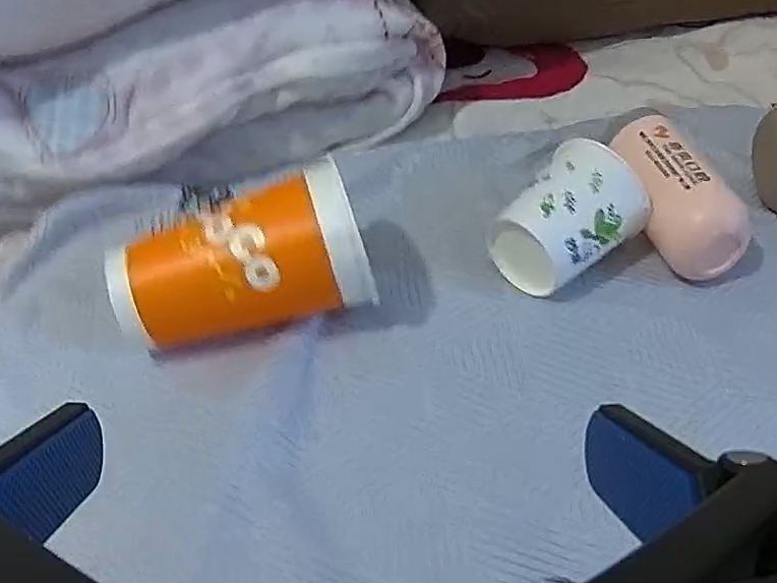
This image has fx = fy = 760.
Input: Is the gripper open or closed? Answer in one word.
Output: Open
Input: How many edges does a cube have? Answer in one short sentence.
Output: A cube has 12 edges.
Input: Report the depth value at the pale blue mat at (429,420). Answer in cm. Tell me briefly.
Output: Roughly 37.4 centimeters.
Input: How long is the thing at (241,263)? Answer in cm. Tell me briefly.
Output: close to 13.6 centimeters
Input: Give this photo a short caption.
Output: Cups lying on a pale blue cloth
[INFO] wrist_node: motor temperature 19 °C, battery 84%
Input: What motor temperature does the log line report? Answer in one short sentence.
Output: The log line reports a motor temperature of 19 °C.
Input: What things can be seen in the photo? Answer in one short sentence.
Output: There is an orange and white cup, a white cup with a leafy print, a pink rounded container, a folded blanket and a pale blue cloth.
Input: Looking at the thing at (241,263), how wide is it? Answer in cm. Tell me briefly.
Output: 7.2 centimeters or so.
